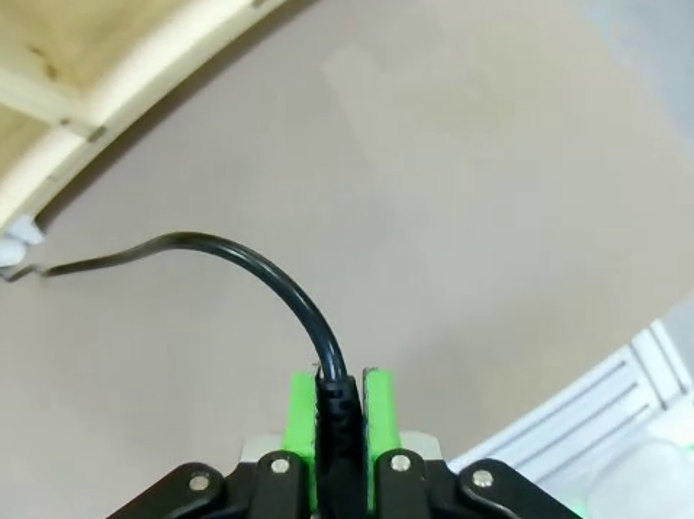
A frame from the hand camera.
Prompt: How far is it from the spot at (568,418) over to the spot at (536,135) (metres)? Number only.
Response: 0.308

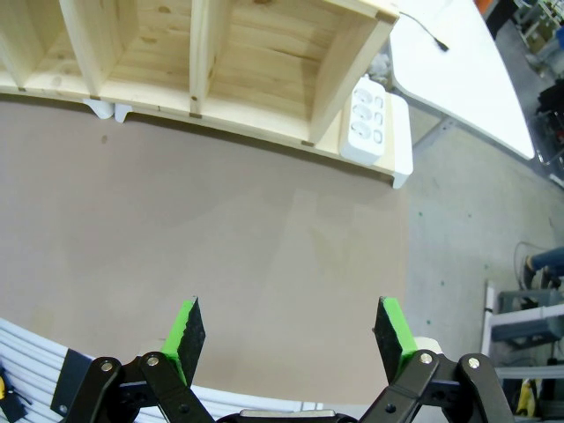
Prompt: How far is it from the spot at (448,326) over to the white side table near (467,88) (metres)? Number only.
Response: 1.299

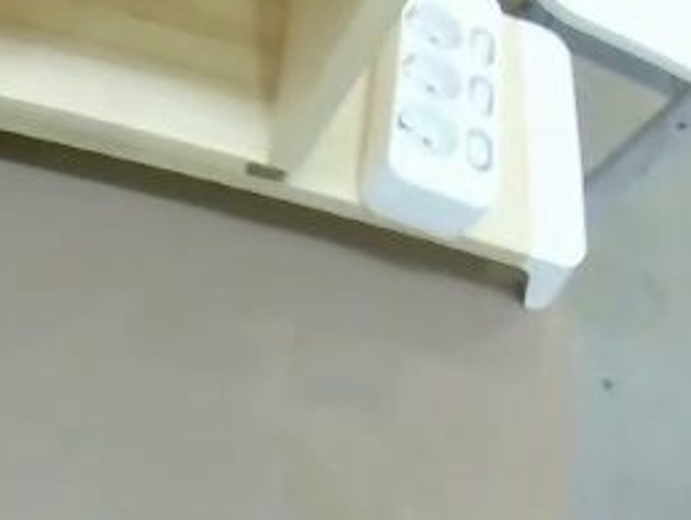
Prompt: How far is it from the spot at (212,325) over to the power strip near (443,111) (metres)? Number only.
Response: 0.181

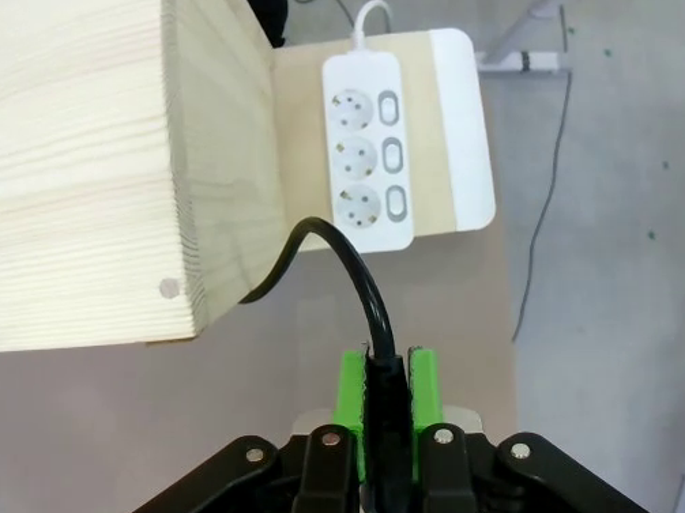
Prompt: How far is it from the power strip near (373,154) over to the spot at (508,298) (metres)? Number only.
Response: 0.229

